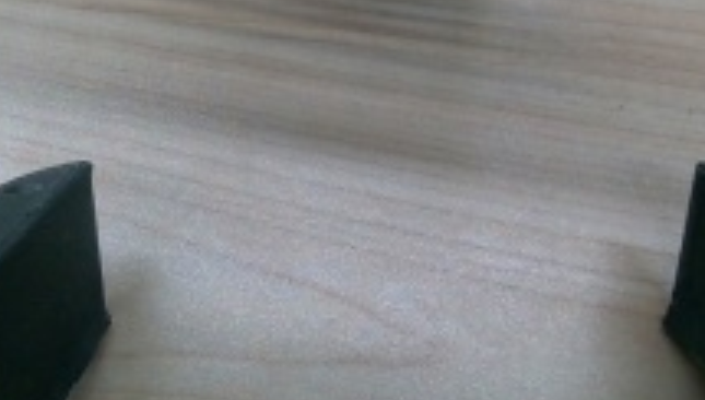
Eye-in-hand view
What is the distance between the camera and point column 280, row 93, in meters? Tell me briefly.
Seen from the camera, point column 280, row 93 lies at a depth of 0.118 meters.
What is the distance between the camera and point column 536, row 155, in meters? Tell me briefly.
Seen from the camera, point column 536, row 155 lies at a depth of 0.114 meters.
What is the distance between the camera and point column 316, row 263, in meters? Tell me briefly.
Seen from the camera, point column 316, row 263 lies at a depth of 0.106 meters.
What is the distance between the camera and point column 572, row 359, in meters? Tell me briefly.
Seen from the camera, point column 572, row 359 lies at a depth of 0.101 meters.
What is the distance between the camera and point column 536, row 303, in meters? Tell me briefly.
Seen from the camera, point column 536, row 303 lies at a depth of 0.104 meters.
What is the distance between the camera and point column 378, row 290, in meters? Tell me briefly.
Seen from the camera, point column 378, row 290 lies at a depth of 0.104 meters.
